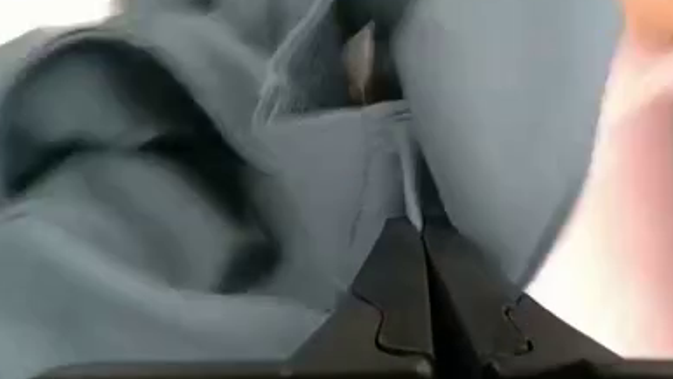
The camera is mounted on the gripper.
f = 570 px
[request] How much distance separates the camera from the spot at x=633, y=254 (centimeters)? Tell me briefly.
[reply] Estimated at 33.9 cm.
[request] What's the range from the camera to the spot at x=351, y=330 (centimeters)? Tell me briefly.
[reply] It's roughly 6.4 cm from the lens.
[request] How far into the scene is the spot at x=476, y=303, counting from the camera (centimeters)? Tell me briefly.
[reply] The camera is 7.1 cm from the spot at x=476, y=303.
